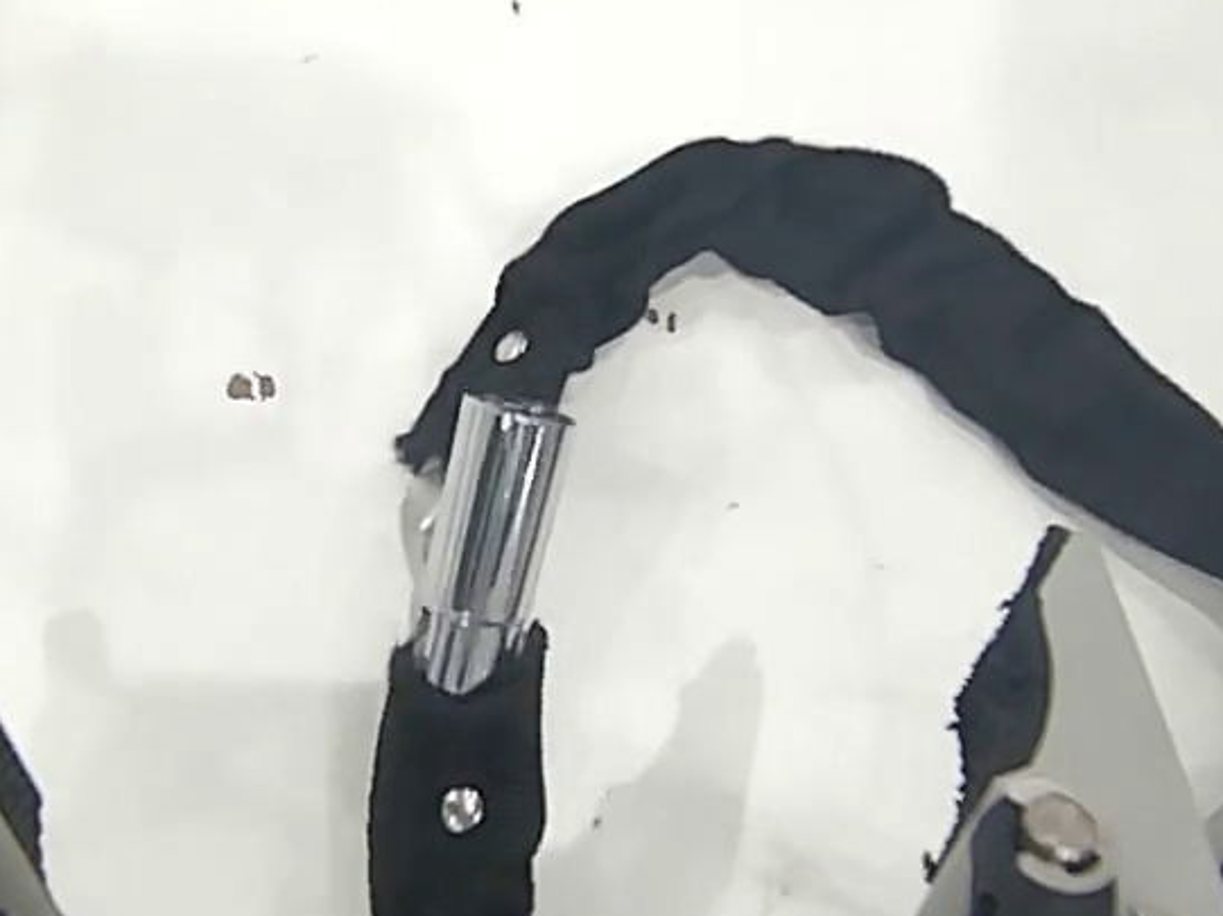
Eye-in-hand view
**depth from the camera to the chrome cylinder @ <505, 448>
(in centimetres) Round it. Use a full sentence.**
In this image, the depth of the chrome cylinder @ <505, 448> is roughly 17 cm.

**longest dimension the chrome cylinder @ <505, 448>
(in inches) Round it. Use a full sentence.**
The longest side of the chrome cylinder @ <505, 448> is approximately 2 in.

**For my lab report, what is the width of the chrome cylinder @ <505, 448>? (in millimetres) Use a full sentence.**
Measured across, the chrome cylinder @ <505, 448> comes to 18 mm.

